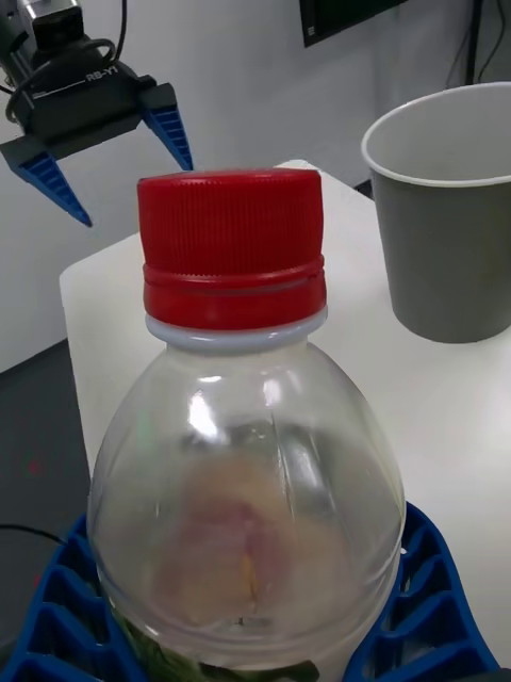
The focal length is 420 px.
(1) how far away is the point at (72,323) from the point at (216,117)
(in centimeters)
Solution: About 132.1 cm.
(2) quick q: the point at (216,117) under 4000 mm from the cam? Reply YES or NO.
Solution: YES
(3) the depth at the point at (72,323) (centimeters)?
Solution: It's roughly 75.1 cm from the lens.
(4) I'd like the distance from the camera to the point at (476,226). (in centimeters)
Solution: It's about 37.1 cm away.
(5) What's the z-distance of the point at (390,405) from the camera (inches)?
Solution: 19.0 in.
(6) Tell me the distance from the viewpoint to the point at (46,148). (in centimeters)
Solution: Roughly 37.8 cm from the viewpoint.
